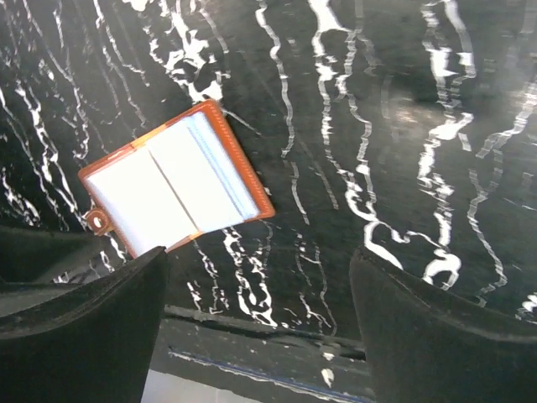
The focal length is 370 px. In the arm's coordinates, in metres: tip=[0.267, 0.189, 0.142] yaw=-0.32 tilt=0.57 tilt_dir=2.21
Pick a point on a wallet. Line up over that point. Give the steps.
Wallet: at (174, 188)
Where the gripper would land: (345, 143)
Error right in the picture ≈ -0.139 m
Error up in the picture ≈ -0.061 m
Picture right, in the arm's axes = (cos(yaw), sin(yaw)) = (cos(-0.32), sin(-0.32)) = (0.949, -0.315)
Picture up, in the arm's axes = (-sin(yaw), cos(yaw)) = (0.315, 0.949)
Move = error right × picture right + error up × picture up = -0.139 × (0.949, -0.315) + (-0.061) × (0.315, 0.949) = (-0.151, -0.014) m
New position = tip + move = (0.267, 0.189) + (-0.151, -0.014) = (0.116, 0.175) m
Distance to move = √((-0.151)² + (-0.014)²) = 0.152 m
Lined up already (within 0.02 m)? 0.152 ≥ 0.02, so no
